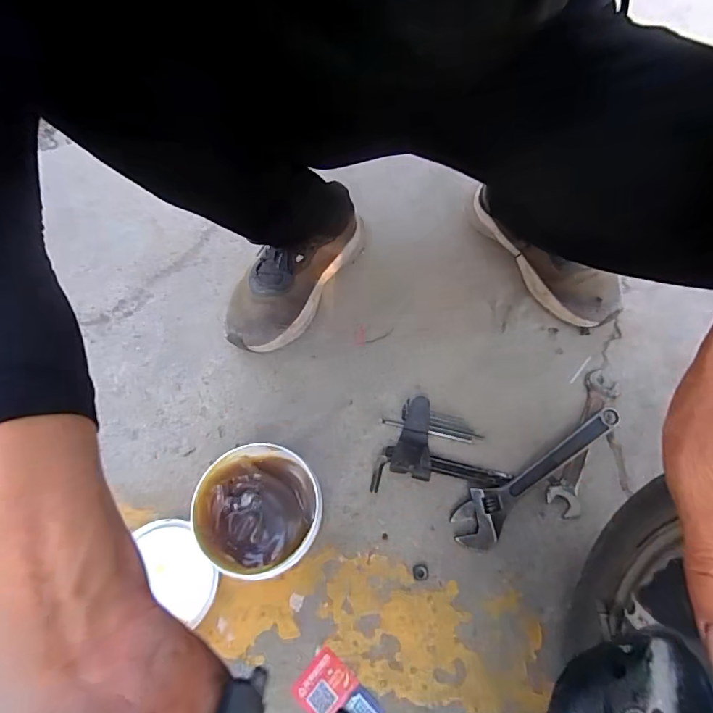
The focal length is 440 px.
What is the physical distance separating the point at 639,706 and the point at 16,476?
331 millimetres

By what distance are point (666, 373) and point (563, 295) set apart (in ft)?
0.550

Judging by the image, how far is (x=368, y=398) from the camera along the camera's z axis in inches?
23.30

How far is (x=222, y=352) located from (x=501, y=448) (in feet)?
1.295

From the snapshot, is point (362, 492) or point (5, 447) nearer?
point (5, 447)

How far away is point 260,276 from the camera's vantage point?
597 millimetres

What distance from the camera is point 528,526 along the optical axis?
1.685 feet

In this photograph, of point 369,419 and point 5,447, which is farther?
point 369,419

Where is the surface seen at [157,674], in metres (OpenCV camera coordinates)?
(-0.065, 0.104, 0.145)

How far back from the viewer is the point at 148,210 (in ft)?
2.466

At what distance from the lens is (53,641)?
14.0cm

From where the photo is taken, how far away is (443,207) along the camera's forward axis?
72.9 centimetres

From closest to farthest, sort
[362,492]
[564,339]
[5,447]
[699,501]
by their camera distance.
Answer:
[699,501] < [5,447] < [362,492] < [564,339]

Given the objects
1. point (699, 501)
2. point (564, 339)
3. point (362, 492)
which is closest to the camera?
point (699, 501)

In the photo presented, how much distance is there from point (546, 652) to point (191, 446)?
46.5cm

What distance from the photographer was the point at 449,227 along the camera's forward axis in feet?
2.353

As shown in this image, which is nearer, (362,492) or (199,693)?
(199,693)

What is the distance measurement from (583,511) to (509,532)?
0.297 feet

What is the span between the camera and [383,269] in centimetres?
68.4

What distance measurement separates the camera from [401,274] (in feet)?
2.244

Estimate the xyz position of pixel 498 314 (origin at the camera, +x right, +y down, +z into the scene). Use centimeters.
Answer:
(20.3, -6.1, 63.5)

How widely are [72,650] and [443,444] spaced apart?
46.4cm

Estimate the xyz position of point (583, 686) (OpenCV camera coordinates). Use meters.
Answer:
(0.124, 0.181, 0.242)
